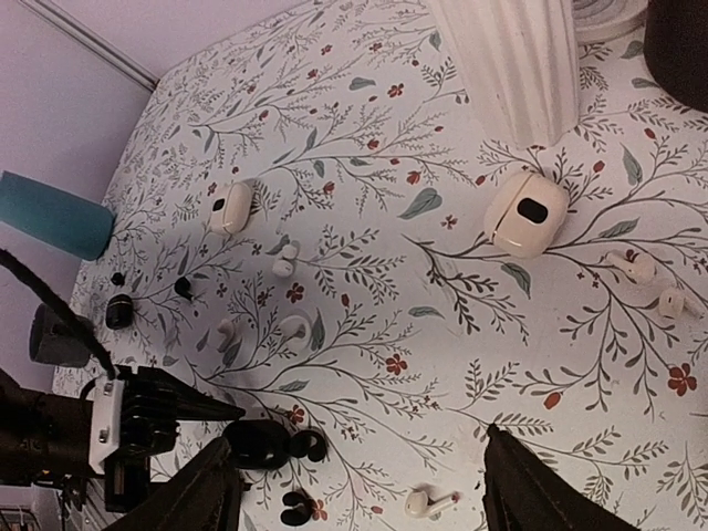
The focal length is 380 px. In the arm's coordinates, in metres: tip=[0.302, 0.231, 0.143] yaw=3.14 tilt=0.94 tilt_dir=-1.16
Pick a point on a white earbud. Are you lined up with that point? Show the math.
White earbud: pixel (418, 508)
Going straight down, the gripper lands at: (471, 425)
Error right in the image: about -0.033 m
Error up in the image: about -0.050 m
Image right, in the arm's axes = (cos(yaw), sin(yaw)) = (cos(3.14), sin(3.14)) = (-1.000, 0.002)
Image up, in the arm's axes = (-sin(yaw), cos(yaw)) = (-0.002, -1.000)
Move = error right * image right + error up * image up = -0.033 * (-1.000, 0.002) + (-0.050) * (-0.002, -1.000) = (0.033, 0.050) m
New position = tip + move = (0.302, 0.231) + (0.033, 0.050) = (0.335, 0.281) m
Distance to move = sqrt(0.033^2 + 0.050^2) = 0.060 m
Lined up (within 0.02 m)? 0.060 >= 0.02, so no
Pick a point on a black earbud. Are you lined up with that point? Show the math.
Black earbud: pixel (308, 443)
Going straight down, the gripper lands at: (471, 425)
Error right in the image: about -0.114 m
Error up in the image: about -0.009 m
Image right, in the arm's axes = (cos(yaw), sin(yaw)) = (cos(3.14), sin(3.14)) = (-1.000, 0.002)
Image up, in the arm's axes = (-sin(yaw), cos(yaw)) = (-0.002, -1.000)
Move = error right * image right + error up * image up = -0.114 * (-1.000, 0.002) + (-0.009) * (-0.002, -1.000) = (0.114, 0.009) m
New position = tip + move = (0.302, 0.231) + (0.114, 0.009) = (0.416, 0.240) m
Distance to move = sqrt(0.114^2 + 0.009^2) = 0.114 m
Lined up (within 0.02 m)? 0.114 >= 0.02, so no
